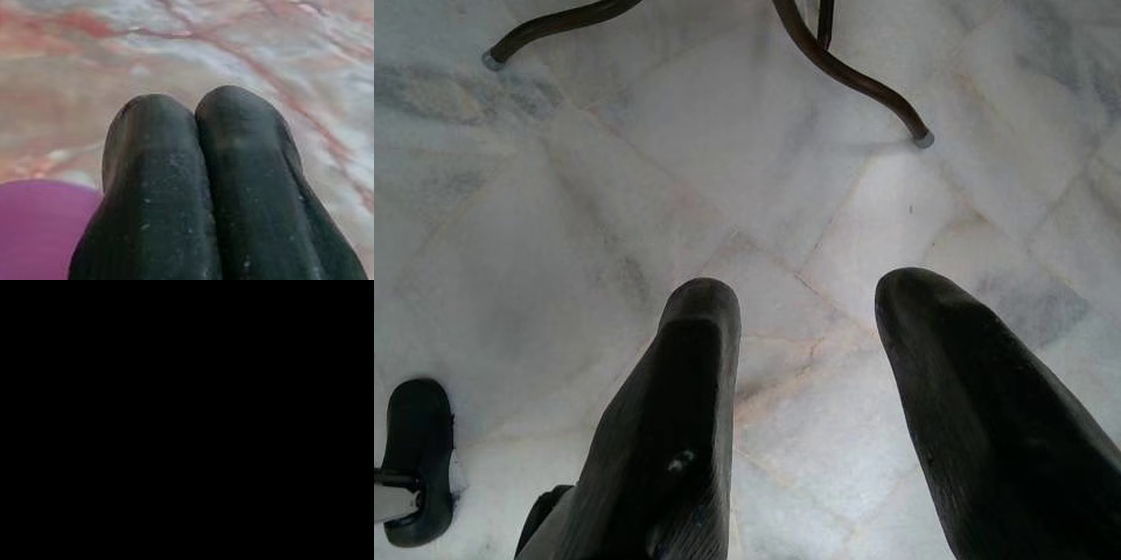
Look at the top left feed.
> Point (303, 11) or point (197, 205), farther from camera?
point (303, 11)
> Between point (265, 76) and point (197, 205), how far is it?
roughly 48.1 centimeters
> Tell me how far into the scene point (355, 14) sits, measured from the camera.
roughly 77.0 centimeters
